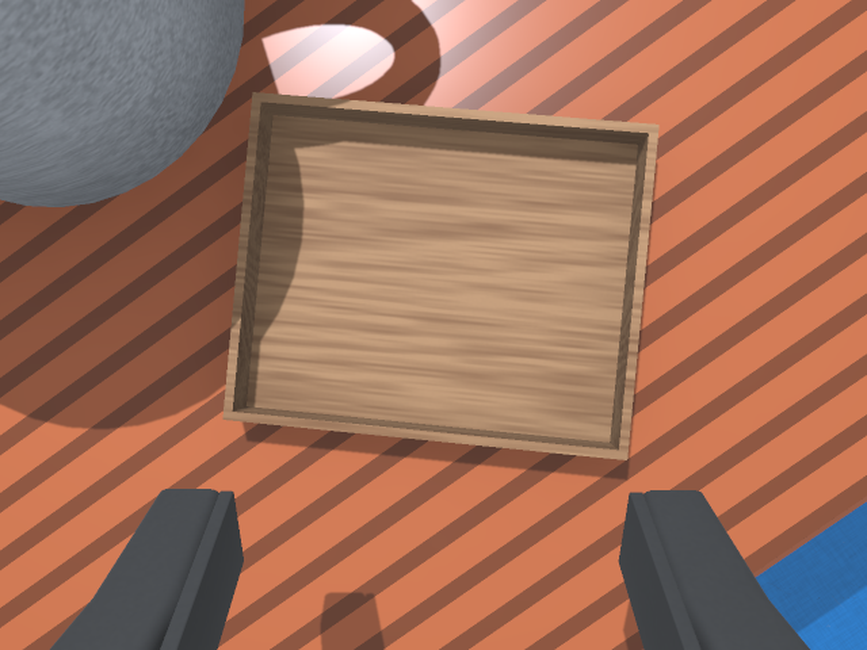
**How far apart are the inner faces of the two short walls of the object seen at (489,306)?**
3.2 inches

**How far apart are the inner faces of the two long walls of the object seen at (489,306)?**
2.6 inches

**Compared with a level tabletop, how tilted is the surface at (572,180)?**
0 degrees

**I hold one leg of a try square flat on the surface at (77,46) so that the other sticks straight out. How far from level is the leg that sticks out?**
0 degrees

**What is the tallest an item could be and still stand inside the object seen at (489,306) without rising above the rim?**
0.4 inches

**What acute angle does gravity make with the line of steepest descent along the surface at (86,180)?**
0 degrees

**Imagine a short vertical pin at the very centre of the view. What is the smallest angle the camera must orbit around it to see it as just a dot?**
3 degrees

